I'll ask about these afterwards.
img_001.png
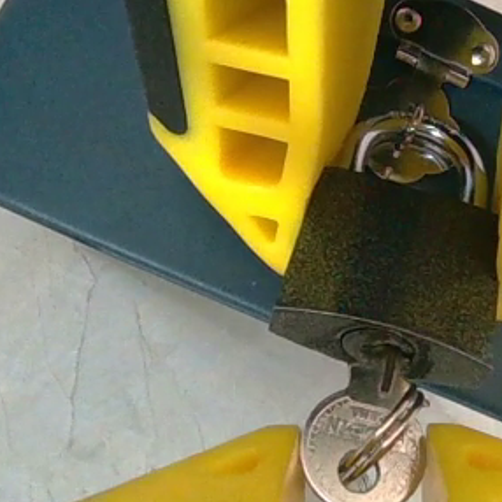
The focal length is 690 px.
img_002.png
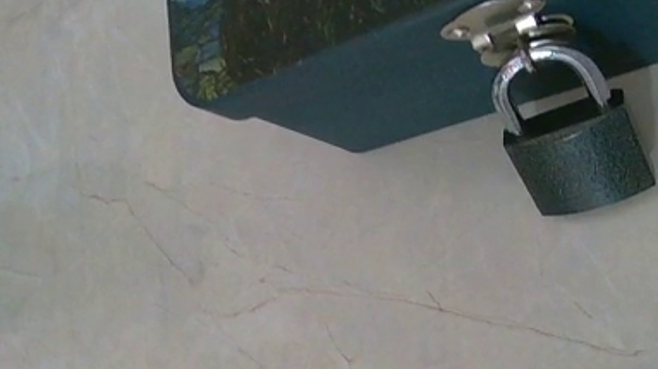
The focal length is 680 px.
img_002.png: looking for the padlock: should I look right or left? Right.
